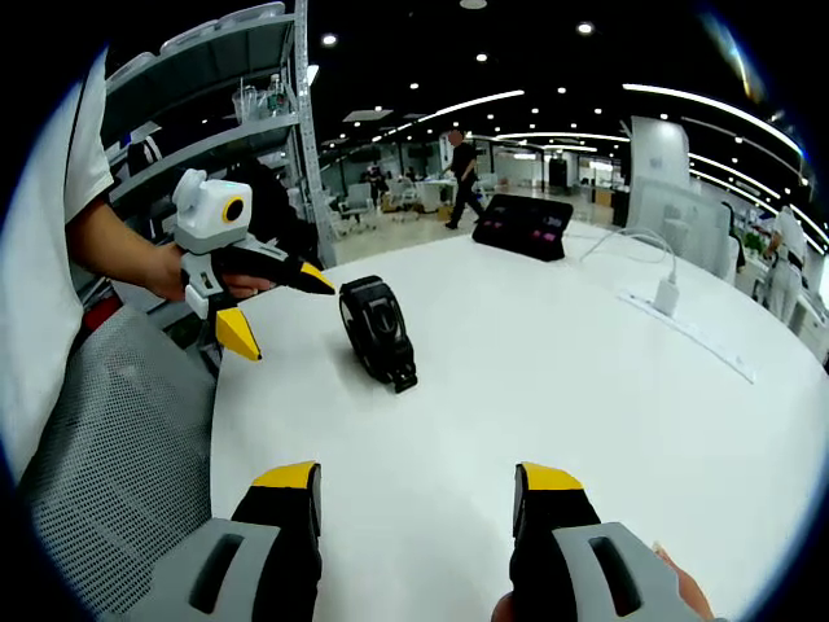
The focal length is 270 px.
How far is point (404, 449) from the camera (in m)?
0.195
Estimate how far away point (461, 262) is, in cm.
54.6
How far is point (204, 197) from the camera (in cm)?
16.4
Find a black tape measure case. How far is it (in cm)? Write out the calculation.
Pixel: (369, 310)
Endpoints: (359, 279), (397, 392)
Size in pixels = sqrt((397 - 359)^2 + (392 - 279)^2) = 119 px
Real size ≈ 11.4 cm
Distance = focal length * real size / size in pixels = 270 * 11.4 / 119 = 25.9 cm
